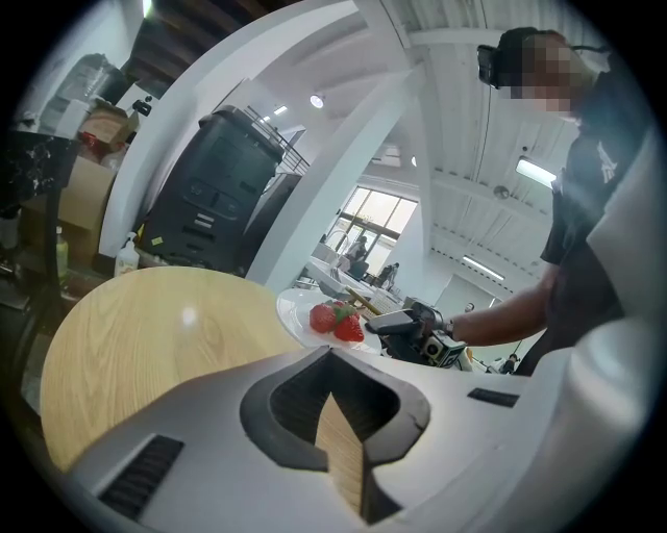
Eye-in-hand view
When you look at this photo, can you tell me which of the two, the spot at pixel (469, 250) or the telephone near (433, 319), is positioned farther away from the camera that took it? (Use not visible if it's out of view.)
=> not visible
Straight-line distance, the spot at pixel (418, 238) to the berries near (339, 322)? (Use not visible if it's out of view.)
=> My estimate is 5.35 m.
